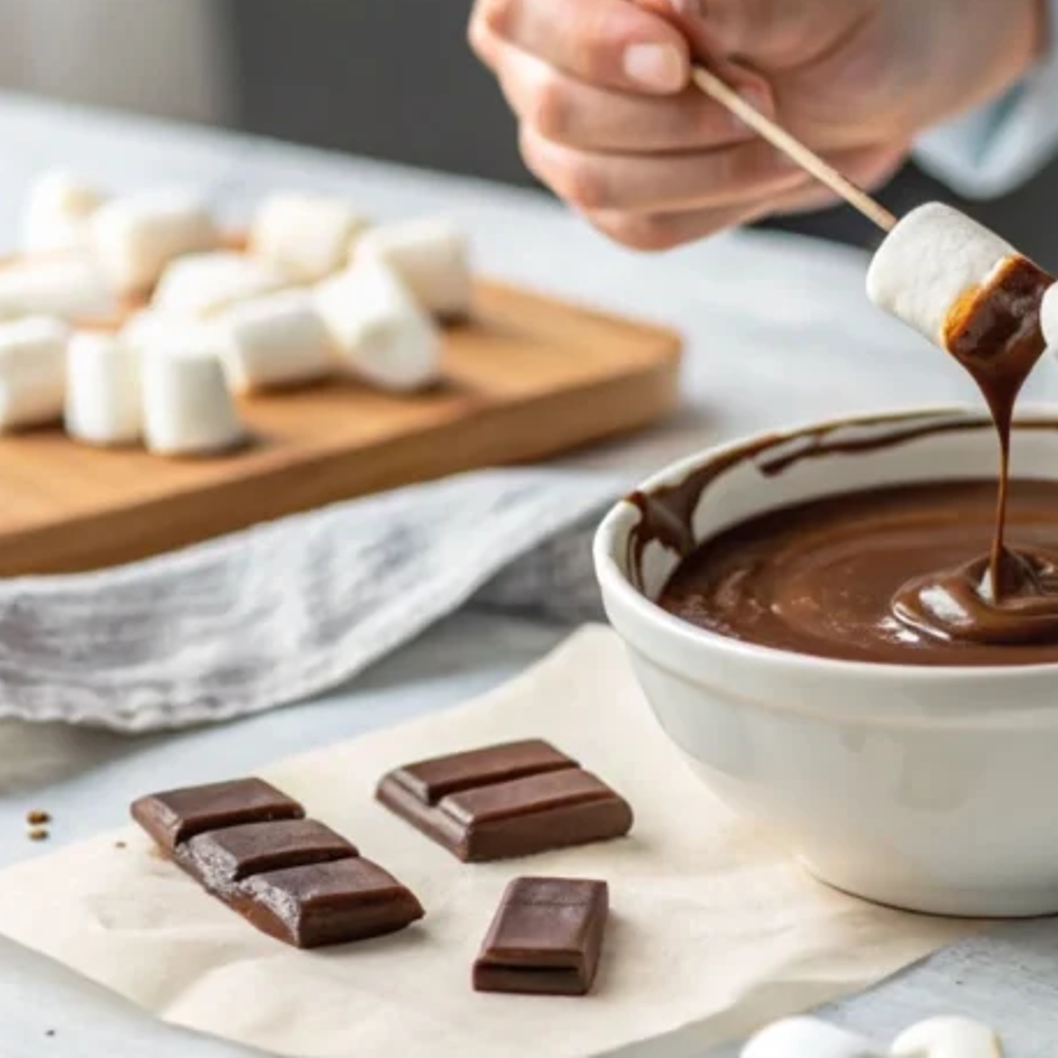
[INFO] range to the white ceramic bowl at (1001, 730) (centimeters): 81
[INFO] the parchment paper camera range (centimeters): 83
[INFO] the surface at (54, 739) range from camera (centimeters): 96
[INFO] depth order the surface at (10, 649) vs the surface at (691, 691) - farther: surface at (10, 649)
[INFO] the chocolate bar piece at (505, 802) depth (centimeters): 89
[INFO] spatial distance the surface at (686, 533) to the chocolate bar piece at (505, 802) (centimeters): 8
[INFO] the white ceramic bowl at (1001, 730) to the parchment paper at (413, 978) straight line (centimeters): 14
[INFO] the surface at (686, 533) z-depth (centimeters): 91
